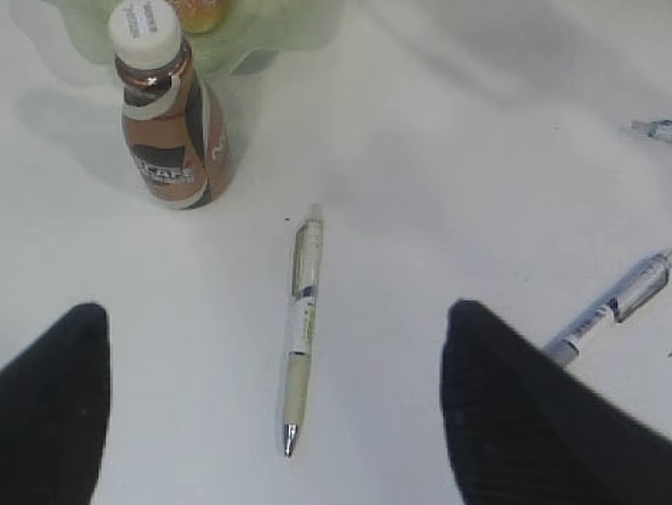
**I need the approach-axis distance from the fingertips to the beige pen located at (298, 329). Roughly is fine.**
Around 25 cm forward.

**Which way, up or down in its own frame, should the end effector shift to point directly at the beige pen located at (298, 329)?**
The gripper should go down.

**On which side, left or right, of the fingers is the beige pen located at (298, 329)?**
The beige pen located at (298, 329)? right.

